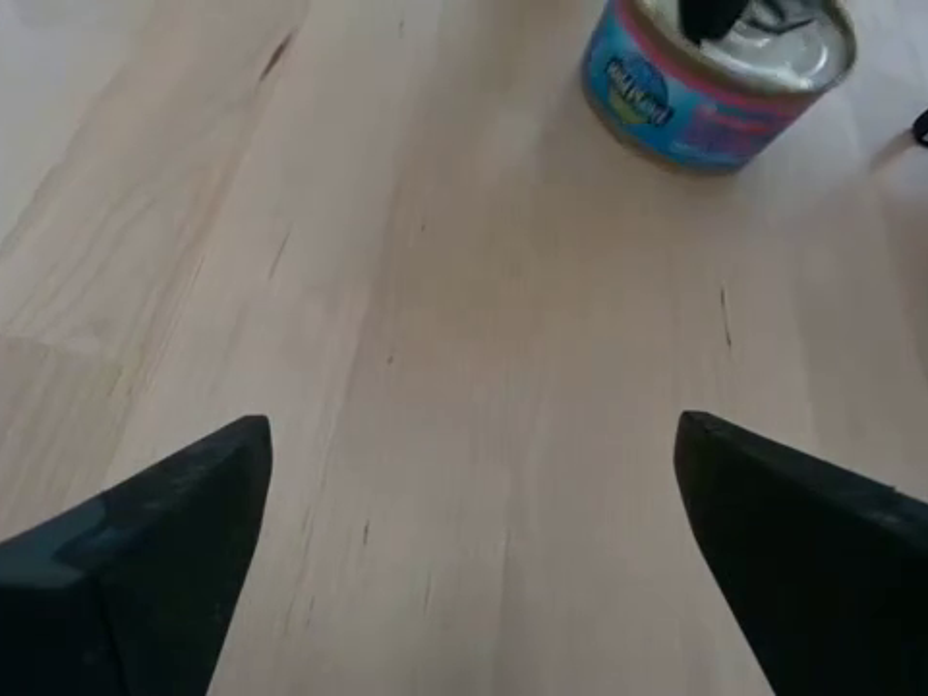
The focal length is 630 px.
Q1. fingertips—the blue label seen at (681, 113) distance?
A1. 16.6 centimetres in a straight line.

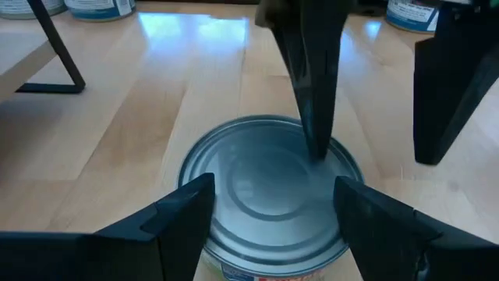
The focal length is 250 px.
Q2. fingertips—the grey-topped tin seen at (269, 187) distance?
A2. 0.6 centimetres in a straight line.

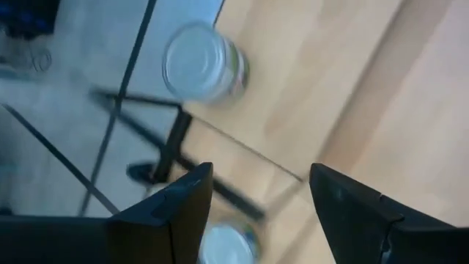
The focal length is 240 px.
Q3. fingertips—the silver-topped can seen at (201, 62) distance?
A3. 16.9 centimetres in a straight line.

